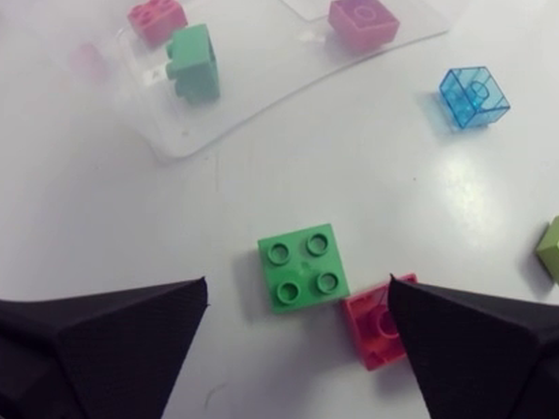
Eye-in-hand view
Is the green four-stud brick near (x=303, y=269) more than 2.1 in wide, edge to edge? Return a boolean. false
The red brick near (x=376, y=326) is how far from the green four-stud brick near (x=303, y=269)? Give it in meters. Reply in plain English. The real-world distance between the green four-stud brick near (x=303, y=269) and the red brick near (x=376, y=326) is approximately 0.038 m.
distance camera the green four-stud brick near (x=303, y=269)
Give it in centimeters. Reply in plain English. In camera coordinates, the green four-stud brick near (x=303, y=269) has a depth of 12.3 cm.
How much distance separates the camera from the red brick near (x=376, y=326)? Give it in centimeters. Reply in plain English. Relative to the camera, the red brick near (x=376, y=326) sits at a depth of 11.3 cm.
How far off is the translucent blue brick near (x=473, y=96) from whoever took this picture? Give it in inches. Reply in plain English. The depth of the translucent blue brick near (x=473, y=96) is 5.8 in.
